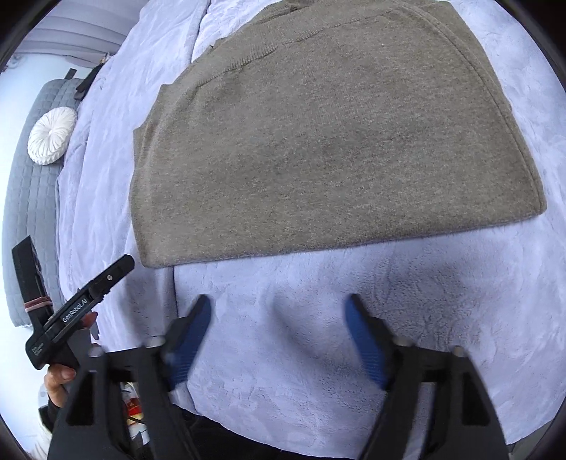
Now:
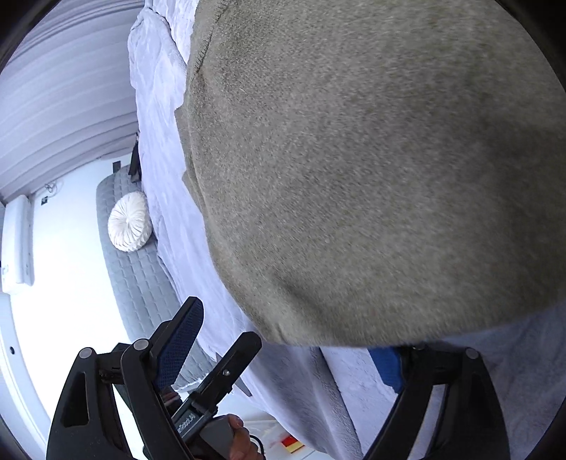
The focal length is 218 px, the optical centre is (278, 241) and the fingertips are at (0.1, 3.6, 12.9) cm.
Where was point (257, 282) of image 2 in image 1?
[154, 217]
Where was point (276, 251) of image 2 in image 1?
[176, 200]
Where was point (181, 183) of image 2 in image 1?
[129, 133]
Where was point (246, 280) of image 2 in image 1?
[148, 214]
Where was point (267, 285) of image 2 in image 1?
[160, 220]
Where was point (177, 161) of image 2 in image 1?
[135, 115]
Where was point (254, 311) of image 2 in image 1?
[142, 238]
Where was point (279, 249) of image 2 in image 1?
[178, 200]
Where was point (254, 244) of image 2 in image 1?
[167, 192]
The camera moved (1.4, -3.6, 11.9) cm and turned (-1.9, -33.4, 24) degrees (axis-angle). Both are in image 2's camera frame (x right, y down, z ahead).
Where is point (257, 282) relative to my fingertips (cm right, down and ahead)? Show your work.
In image 1: (154, 217)
Lens distortion: too large to triangulate
Estimated depth ≈ 15.8 cm
Right of the camera ≈ -1.6 cm
Down from the camera ≈ 3.1 cm
Offset = (right, down, depth) - fingertips = (-1.6, 3.1, 15.8) - (0.1, 3.6, 12.9) = (-1.7, -0.5, 2.9) cm
Between the fingers? no
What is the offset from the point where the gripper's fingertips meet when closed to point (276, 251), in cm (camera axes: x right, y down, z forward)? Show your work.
In image 1: (176, 200)
Lens distortion: small
Corrected for the turn = (176, 200) rotated by (1.9, 33.4, -24) degrees = (298, 213)
Disparity in y = 213 - 251 = -38 px
Pixels from centre = 213 - 241 = -28 px
Depth = (focal length · move down - pixels from centre · move ahead) / disparity = (218 · (-3.6) - (-28) · 11.9) / (-38) = (-784.8 - (-333.2)) / (-38) = -451.6 / (-38) = 11.9 cm
Right of the camera = (x - centre x) · depth / focal length = (276 - 278) · 11.9 / 218 = -0.1 cm
Down from the camera = (y - centre y) · depth / focal length = (251 - 241) · 11.9 / 218 = 0.5 cm
Offset = (right, down, depth) - fingertips = (-0.1, 0.5, 11.9) - (0.1, 3.6, 12.9) = (-0.2, -3.1, -1.0) cm
Between the fingers? no
